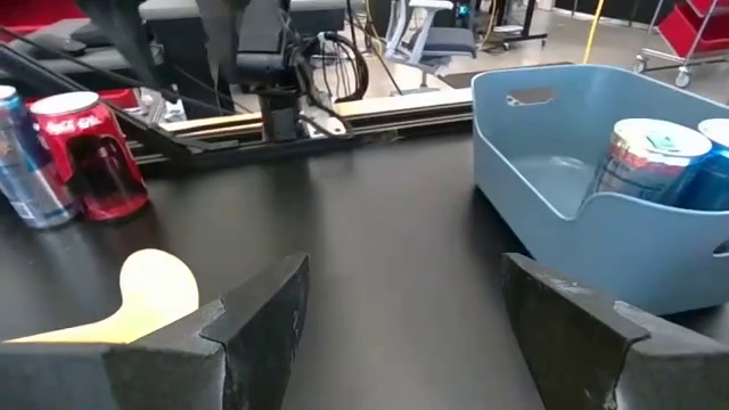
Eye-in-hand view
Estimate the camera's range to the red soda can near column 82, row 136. The red soda can near column 82, row 136 is at a depth of 34 centimetres.
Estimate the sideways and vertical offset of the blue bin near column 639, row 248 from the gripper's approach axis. The alignment correction needed for the blue bin near column 639, row 248 in the gripper frame is 16 centimetres to the right and 5 centimetres down.
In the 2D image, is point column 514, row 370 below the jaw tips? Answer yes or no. Yes.
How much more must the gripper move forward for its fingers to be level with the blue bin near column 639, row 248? Projected onto the approach axis, the distance from the fingertips to the blue bin comes to 11 centimetres.
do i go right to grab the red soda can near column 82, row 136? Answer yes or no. no
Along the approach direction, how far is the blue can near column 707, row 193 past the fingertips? Looking down the gripper's axis, the fingertips are behind the blue can near column 707, row 193 by 13 centimetres.
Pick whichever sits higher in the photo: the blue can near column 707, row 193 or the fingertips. In the photo, the blue can near column 707, row 193 appears higher than the fingertips.
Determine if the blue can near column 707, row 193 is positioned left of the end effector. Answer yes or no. no
